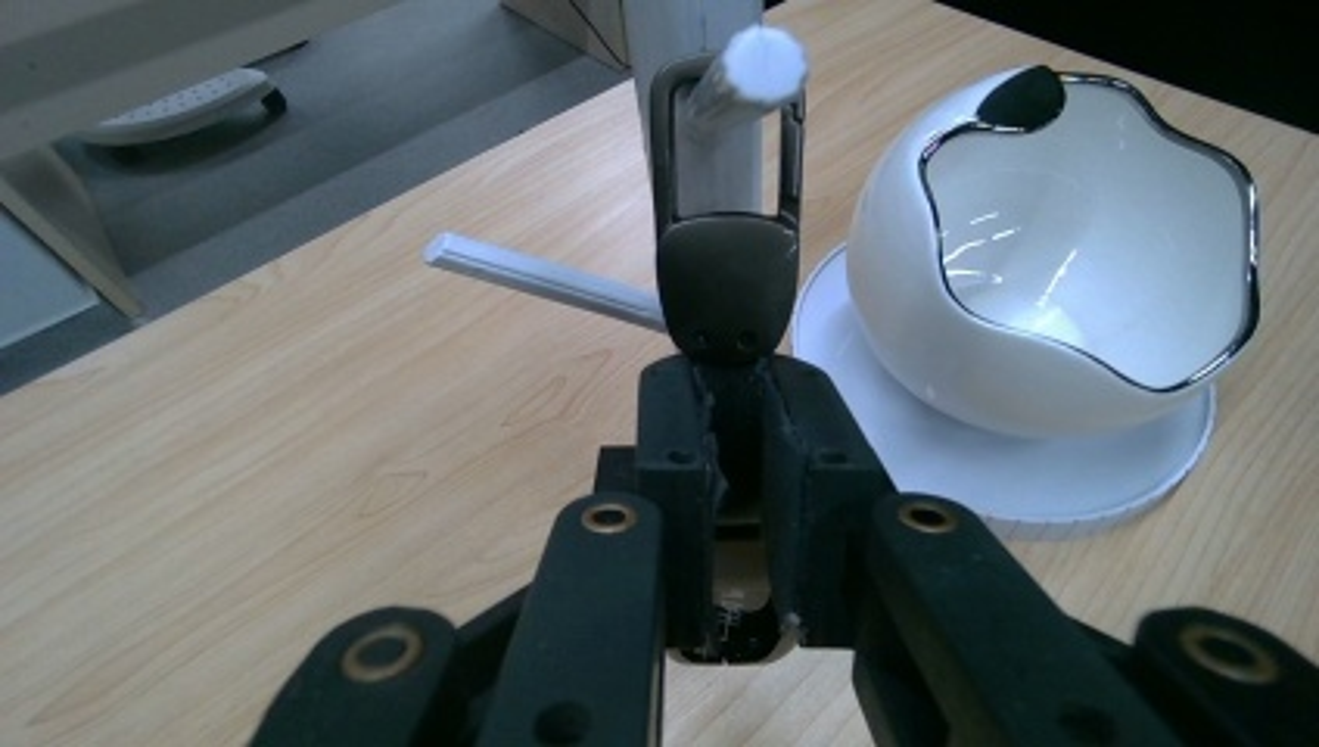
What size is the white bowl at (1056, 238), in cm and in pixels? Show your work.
Real size ≈ 13.4 cm
Opposite edges: (850, 252), (1255, 252)
Apparent size = 1255 − 850 = 405 px
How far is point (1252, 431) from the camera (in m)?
0.268
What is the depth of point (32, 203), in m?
1.090
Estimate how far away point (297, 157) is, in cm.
154.3
